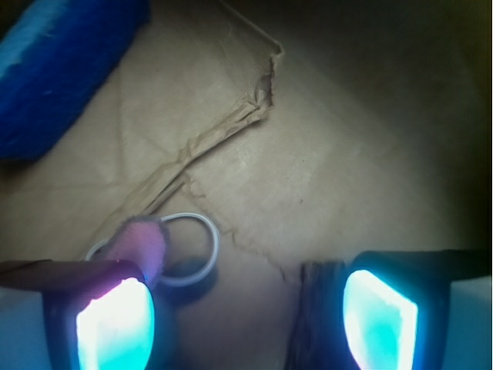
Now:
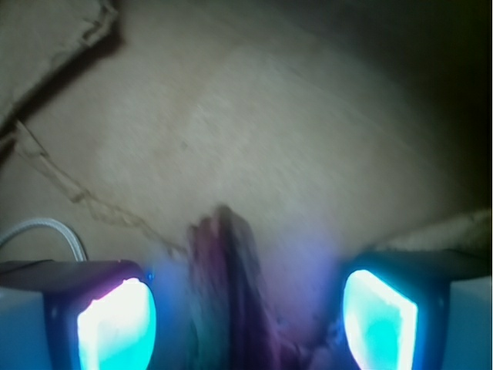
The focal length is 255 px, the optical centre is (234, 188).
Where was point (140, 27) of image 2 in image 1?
[275, 105]
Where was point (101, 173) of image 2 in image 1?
[244, 215]
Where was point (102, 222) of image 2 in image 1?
[243, 250]
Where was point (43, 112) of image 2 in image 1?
[202, 162]
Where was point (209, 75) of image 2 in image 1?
[321, 152]
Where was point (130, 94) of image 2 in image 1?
[267, 158]
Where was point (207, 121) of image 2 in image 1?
[317, 185]
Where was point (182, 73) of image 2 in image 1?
[303, 147]
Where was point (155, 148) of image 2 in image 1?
[282, 201]
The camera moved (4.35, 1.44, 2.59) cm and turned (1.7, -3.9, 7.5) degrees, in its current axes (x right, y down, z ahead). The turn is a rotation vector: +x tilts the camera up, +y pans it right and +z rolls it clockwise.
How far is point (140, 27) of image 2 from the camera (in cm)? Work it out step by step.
Match in image 1: (275, 105)
Lens distortion: too large to triangulate
Depth ~ 6.7 cm
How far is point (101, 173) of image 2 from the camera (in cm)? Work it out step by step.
Match in image 1: (244, 215)
Lens distortion: small
With the camera's turn undone = (244, 215) rotated by (-1.7, 3.9, -7.5) degrees = (265, 220)
Shift in x = 265 - 101 = 164 px
Pixels from centre = 265 - 234 = 31 px
Depth = (focal length * move right - pixels from centre * move ahead) / shift = (255 * 4.35 - 31 * 2.59) / 164 = (1109.25 - 80.29) / 164 = 1028.96 / 164 = 6.3 cm
